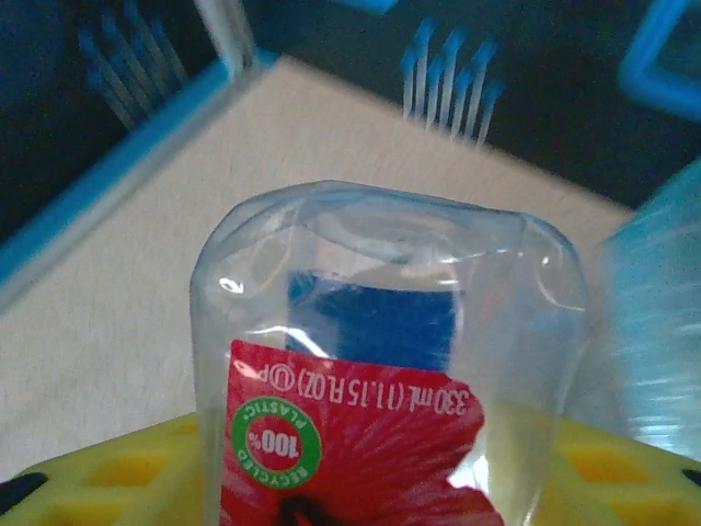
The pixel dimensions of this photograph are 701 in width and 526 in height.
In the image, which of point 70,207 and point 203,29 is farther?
point 203,29

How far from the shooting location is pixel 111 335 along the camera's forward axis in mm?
484

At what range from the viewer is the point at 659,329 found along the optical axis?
0.474 ft

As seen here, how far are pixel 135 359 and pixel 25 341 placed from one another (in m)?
0.14

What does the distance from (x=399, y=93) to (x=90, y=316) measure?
0.47 m

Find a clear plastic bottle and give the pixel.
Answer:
(383, 363)

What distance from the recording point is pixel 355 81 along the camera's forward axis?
601 mm

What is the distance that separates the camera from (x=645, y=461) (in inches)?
2.56

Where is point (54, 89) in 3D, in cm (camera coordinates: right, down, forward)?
(-37.1, -22.2, 52.8)

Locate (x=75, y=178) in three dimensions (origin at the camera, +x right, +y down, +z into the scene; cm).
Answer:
(-39.5, -12.7, 60.5)

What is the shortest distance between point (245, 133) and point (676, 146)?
50.3cm

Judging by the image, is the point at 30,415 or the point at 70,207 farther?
the point at 70,207

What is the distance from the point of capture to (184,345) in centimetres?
46.8

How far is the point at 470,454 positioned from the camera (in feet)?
0.20

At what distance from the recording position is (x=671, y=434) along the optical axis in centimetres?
13.3

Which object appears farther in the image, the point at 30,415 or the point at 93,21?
the point at 93,21

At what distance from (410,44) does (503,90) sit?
0.396ft

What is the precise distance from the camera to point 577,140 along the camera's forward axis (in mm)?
450
